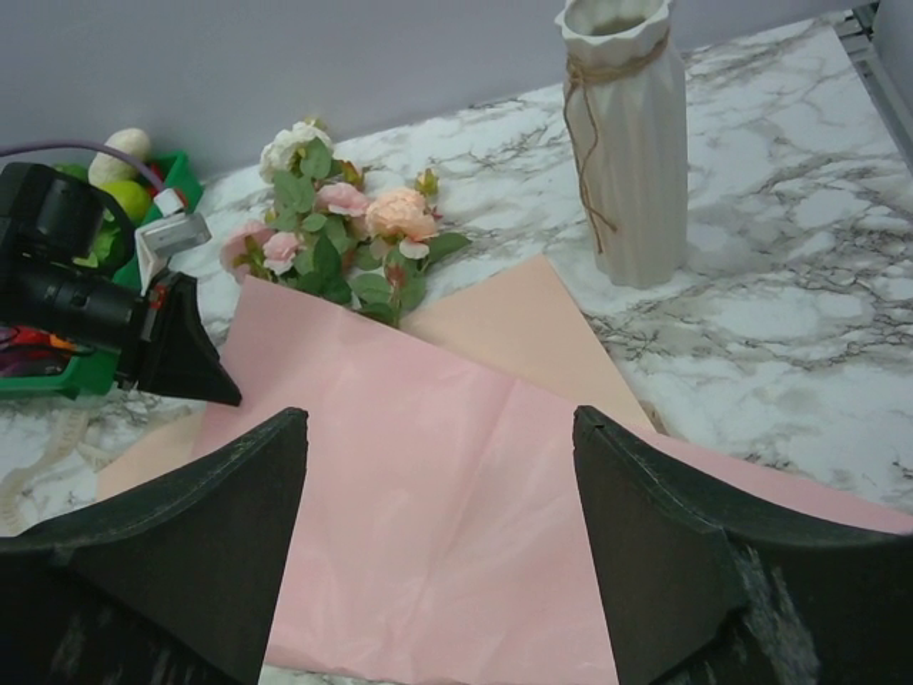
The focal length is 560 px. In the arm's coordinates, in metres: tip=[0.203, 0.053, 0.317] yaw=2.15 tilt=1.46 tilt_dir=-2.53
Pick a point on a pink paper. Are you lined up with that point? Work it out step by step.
Pink paper: at (438, 567)
Going straight down, the gripper lands at: (592, 599)
Offset right in the picture ≈ -0.116 m
Offset up in the picture ≈ 0.031 m
Picture right, in the arm's axes = (cos(yaw), sin(yaw)) = (cos(2.15), sin(2.15)) = (-0.547, 0.837)
Picture up, in the arm's axes = (-sin(yaw), cos(yaw)) = (-0.837, -0.547)
Move = offset right × picture right + offset up × picture up = -0.116 × (-0.547, 0.837) + 0.031 × (-0.837, -0.547) = (0.038, -0.114) m
New position = tip + move = (0.203, 0.053) + (0.038, -0.114) = (0.241, -0.061) m
Distance to move = √(0.038² + (-0.114)²) = 0.120 m
Lined up (within 0.02 m)? 0.120 ≥ 0.02, so no
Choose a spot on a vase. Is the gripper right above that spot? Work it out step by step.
Vase: at (625, 122)
Going straight down, the gripper lands at: (592, 599)
Offset right in the picture ≈ 0.082 m
Offset up in the picture ≈ 0.251 m
Picture right, in the arm's axes = (cos(yaw), sin(yaw)) = (cos(2.15), sin(2.15)) = (-0.547, 0.837)
Picture up, in the arm's axes = (-sin(yaw), cos(yaw)) = (-0.837, -0.547)
Move = offset right × picture right + offset up × picture up = 0.082 × (-0.547, 0.837) + 0.251 × (-0.837, -0.547) = (-0.255, -0.069) m
New position = tip + move = (0.203, 0.053) + (-0.255, -0.069) = (-0.052, -0.016) m
Distance to move = √((-0.255)² + (-0.069)²) = 0.264 m
Lined up (within 0.02 m)? 0.264 ≥ 0.02, so no
